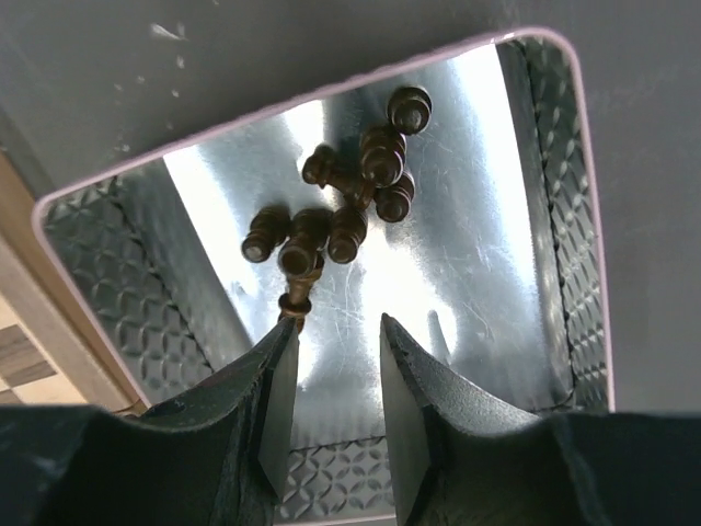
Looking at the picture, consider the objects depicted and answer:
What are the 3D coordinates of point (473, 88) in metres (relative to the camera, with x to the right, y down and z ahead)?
(0.044, -0.064, 0.152)

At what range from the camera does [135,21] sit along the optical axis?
0.155m

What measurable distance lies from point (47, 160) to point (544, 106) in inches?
7.86

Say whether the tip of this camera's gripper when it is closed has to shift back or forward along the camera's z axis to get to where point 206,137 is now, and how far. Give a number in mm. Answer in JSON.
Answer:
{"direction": "back", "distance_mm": 26}

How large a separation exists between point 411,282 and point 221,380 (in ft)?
0.373

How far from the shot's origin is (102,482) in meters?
0.034

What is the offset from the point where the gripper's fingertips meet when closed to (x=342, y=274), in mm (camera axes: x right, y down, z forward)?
(0, -17, 42)

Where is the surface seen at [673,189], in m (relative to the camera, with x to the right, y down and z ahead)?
(0.124, -0.030, 0.163)

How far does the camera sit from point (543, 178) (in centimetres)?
16.2

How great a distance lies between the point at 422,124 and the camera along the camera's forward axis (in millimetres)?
133

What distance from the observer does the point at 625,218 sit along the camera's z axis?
170 mm

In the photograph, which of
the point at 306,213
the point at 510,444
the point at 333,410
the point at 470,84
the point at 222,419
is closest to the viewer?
the point at 510,444

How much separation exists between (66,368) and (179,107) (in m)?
0.133

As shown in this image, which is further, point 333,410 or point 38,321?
point 333,410

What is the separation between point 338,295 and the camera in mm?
195

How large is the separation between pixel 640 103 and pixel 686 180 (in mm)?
36

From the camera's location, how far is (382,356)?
133mm

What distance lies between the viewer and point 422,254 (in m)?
0.182

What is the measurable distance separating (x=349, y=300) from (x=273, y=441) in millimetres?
108

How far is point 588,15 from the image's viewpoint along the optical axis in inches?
5.57

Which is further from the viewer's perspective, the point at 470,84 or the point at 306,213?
the point at 306,213

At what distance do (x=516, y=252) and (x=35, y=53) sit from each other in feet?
0.673

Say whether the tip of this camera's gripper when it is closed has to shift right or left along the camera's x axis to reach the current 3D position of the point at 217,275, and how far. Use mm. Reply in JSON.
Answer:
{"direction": "left", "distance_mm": 58}

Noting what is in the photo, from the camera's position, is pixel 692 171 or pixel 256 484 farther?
pixel 692 171

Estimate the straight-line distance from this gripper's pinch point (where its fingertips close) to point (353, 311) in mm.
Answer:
49

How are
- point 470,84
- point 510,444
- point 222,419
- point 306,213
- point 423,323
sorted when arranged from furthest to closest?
1. point 423,323
2. point 306,213
3. point 470,84
4. point 222,419
5. point 510,444

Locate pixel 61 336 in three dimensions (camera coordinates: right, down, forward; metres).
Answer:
(-0.130, 0.032, 0.192)
